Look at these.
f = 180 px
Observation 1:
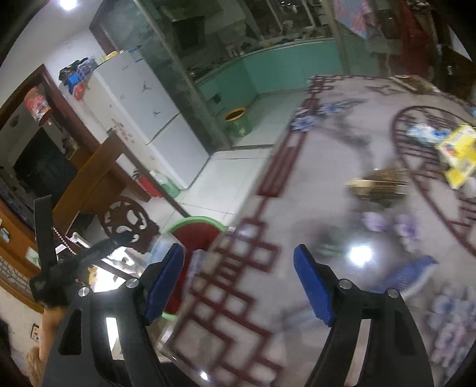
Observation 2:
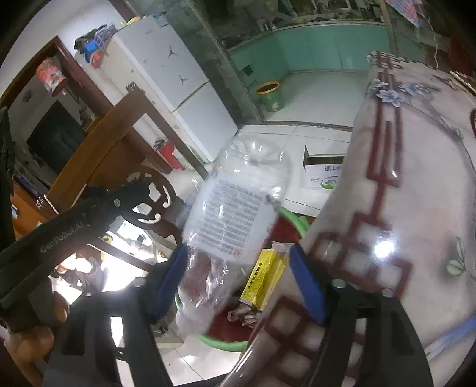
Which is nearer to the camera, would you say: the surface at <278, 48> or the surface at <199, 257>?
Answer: The surface at <199, 257>.
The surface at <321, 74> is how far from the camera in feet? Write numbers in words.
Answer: Six feet.
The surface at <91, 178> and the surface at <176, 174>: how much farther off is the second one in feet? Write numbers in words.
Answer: Five feet.
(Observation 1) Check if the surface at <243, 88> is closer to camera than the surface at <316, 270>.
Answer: No.
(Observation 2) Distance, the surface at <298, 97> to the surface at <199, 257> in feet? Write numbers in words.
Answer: Seven feet.
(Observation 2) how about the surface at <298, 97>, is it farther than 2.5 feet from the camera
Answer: Yes.
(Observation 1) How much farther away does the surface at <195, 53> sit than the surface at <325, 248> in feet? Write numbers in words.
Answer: Six feet.
